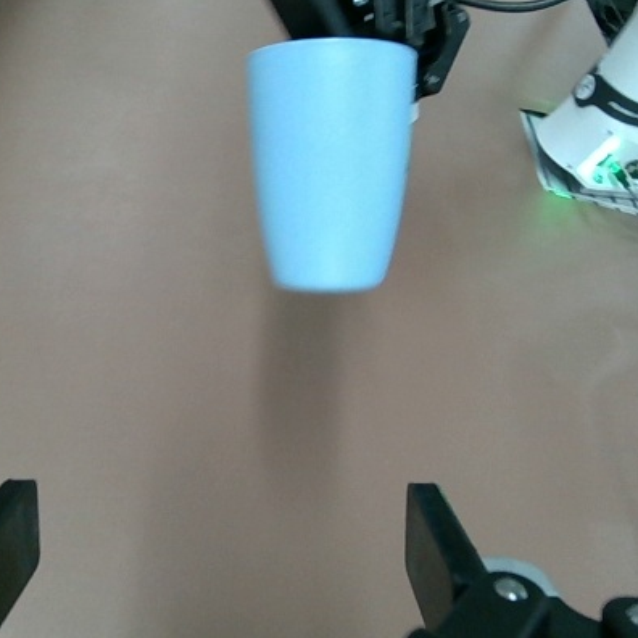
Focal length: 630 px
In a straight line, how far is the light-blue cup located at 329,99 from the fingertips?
approx 7.0 in
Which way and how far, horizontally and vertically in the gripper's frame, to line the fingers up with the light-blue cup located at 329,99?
right 1.5 in, up 4.8 in
